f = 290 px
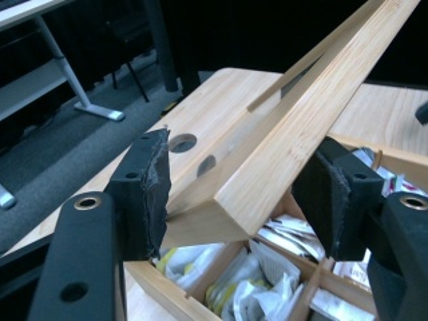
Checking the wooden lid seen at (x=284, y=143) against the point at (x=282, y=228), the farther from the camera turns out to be the point at (x=282, y=228).
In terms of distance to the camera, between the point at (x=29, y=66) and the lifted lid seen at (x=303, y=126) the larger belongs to the point at (x=29, y=66).
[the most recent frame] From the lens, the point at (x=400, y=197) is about 70 mm away.
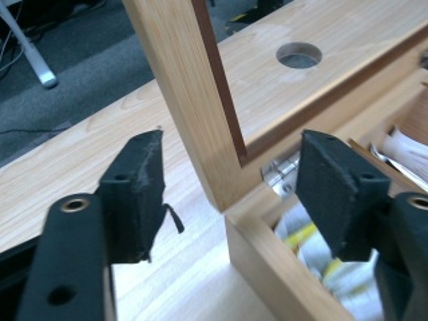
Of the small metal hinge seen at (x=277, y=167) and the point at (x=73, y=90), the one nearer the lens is the small metal hinge seen at (x=277, y=167).
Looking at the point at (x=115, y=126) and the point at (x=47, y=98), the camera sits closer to the point at (x=115, y=126).
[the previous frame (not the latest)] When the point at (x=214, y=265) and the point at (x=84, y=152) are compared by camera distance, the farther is the point at (x=84, y=152).
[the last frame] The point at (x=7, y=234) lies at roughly 225 mm from the camera.
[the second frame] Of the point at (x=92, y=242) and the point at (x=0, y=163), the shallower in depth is the point at (x=92, y=242).
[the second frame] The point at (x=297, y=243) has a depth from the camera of 154 mm.
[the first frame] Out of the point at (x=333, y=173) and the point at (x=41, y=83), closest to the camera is the point at (x=333, y=173).
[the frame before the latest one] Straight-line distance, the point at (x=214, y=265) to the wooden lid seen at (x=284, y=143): 176 mm.
